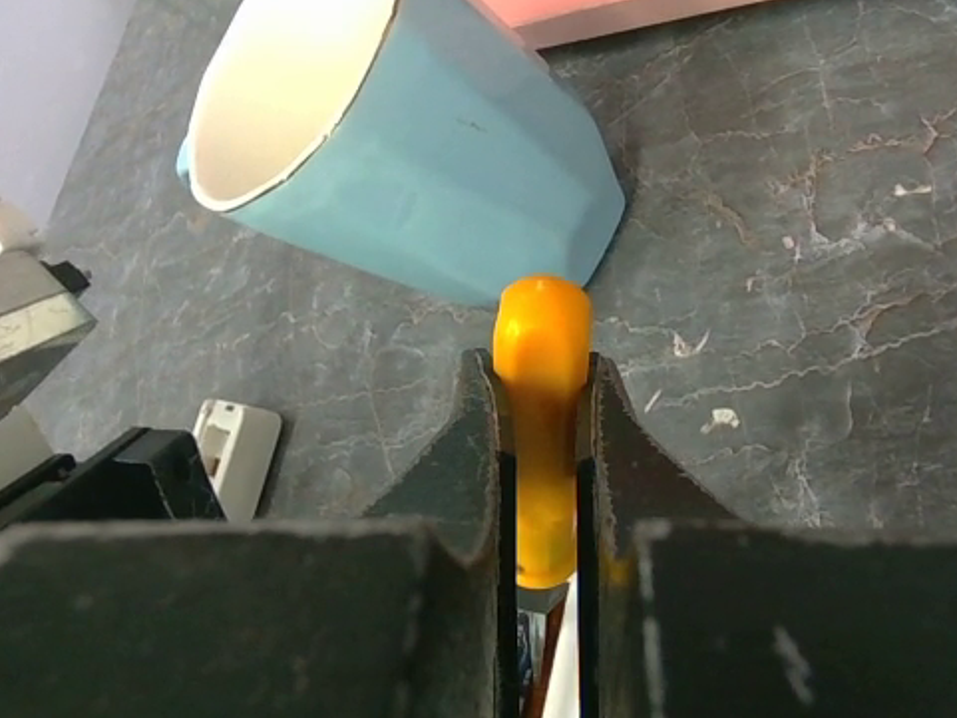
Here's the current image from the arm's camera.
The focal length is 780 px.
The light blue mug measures 7.1 cm across.
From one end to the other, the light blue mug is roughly 12.4 cm.
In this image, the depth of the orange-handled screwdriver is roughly 11.9 cm.
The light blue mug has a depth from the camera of 16.6 cm.
